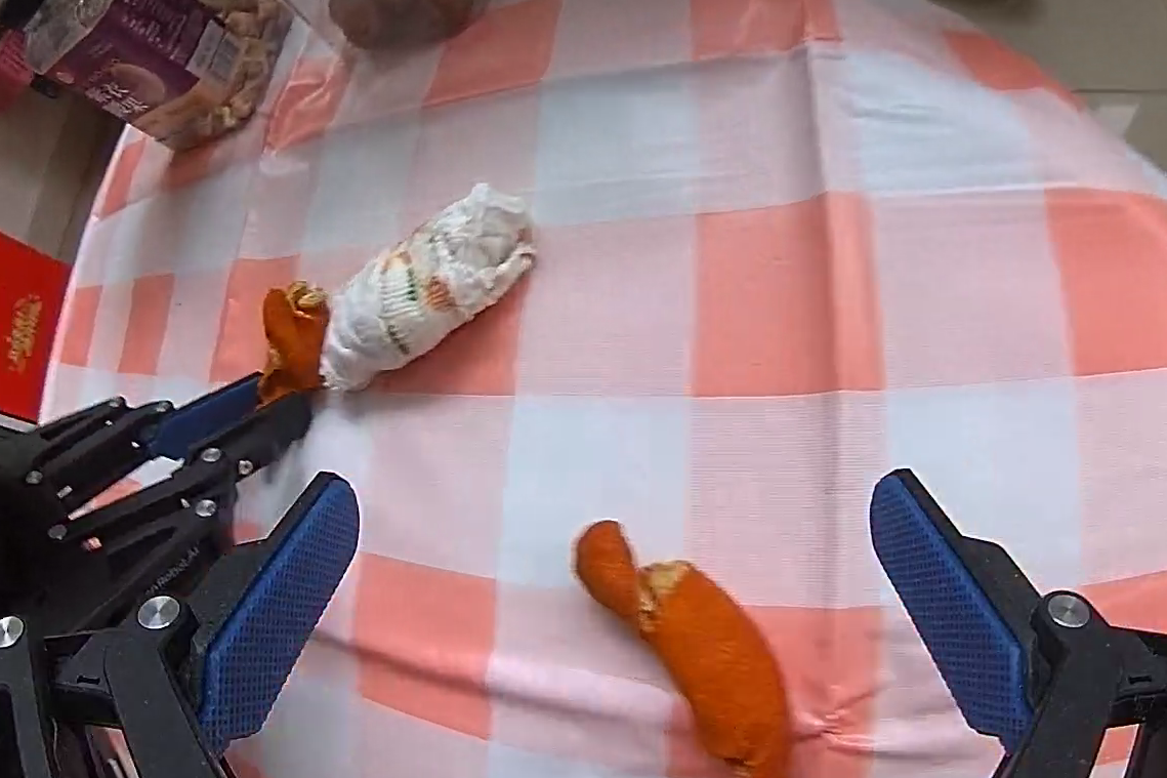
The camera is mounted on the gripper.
Measured across, the white wrapper seen at column 466, row 257 comes to 3 cm.
The white wrapper seen at column 466, row 257 sits 19 cm from the camera.
